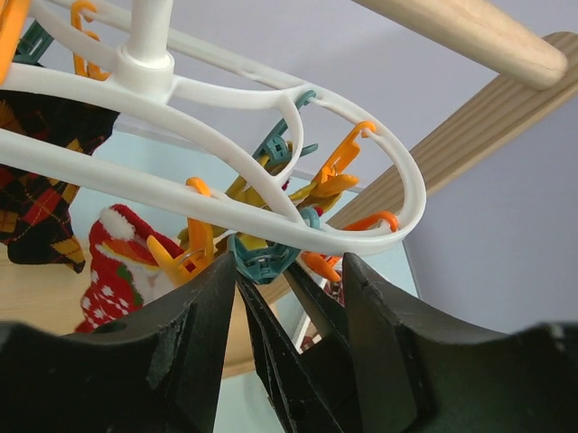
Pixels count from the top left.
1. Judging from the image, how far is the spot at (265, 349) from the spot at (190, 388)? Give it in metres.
I'd say 0.109 metres.
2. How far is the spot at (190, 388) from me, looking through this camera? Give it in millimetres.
It's about 86 millimetres away.
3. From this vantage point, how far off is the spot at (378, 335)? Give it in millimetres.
Approximately 88 millimetres.
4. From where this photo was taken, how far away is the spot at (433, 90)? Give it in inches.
Estimated at 28.7 inches.
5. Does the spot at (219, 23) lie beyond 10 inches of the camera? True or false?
true
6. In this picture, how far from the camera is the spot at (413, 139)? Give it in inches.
It's about 33.8 inches away.
